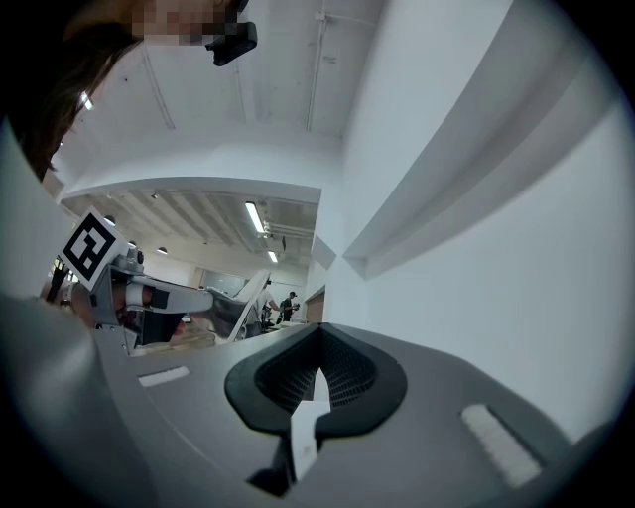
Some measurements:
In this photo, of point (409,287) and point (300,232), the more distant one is point (300,232).
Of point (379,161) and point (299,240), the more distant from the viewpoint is point (299,240).
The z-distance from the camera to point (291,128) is 1.51m.
